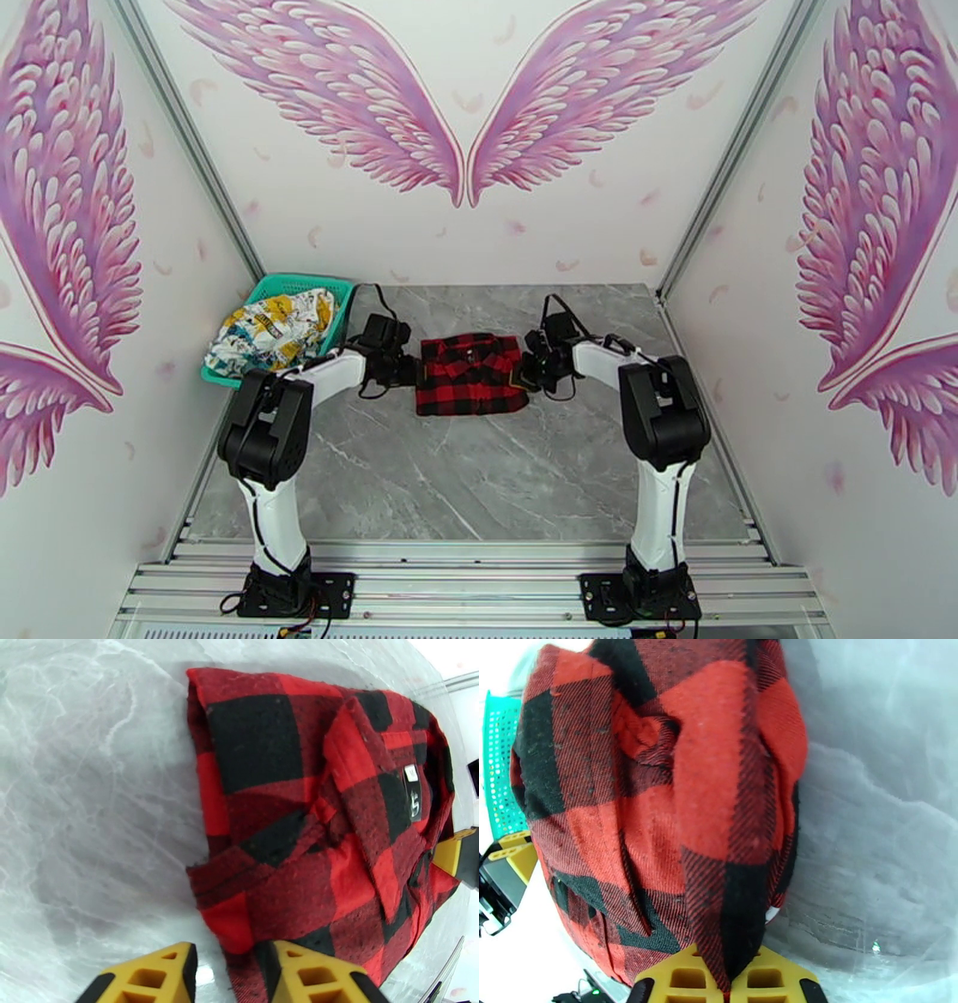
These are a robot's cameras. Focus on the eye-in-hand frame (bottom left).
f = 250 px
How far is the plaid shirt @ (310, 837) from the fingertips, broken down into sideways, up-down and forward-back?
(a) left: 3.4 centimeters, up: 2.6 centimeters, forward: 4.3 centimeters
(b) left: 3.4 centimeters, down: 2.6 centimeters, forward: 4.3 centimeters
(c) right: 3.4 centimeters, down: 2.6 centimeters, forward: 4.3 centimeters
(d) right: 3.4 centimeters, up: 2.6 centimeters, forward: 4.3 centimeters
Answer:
(d)
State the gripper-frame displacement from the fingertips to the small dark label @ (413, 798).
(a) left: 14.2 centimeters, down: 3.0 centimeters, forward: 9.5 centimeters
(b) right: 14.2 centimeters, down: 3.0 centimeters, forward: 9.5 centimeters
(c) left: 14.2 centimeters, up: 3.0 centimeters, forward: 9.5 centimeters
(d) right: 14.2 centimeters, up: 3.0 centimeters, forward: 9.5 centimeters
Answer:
(d)
